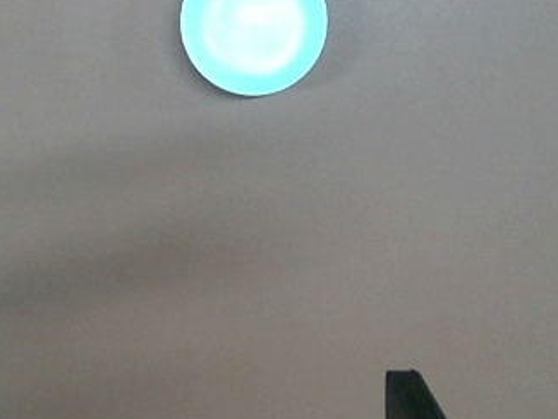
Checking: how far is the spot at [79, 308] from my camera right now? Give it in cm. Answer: Approx. 62.0 cm.
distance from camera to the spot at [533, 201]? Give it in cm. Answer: Approx. 61.5 cm.
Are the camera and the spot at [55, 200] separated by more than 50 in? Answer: No.
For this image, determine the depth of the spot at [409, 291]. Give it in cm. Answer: Approx. 62.9 cm.
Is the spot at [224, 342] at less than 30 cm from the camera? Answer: No.
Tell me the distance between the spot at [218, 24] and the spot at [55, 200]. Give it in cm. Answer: Approx. 21.7 cm.
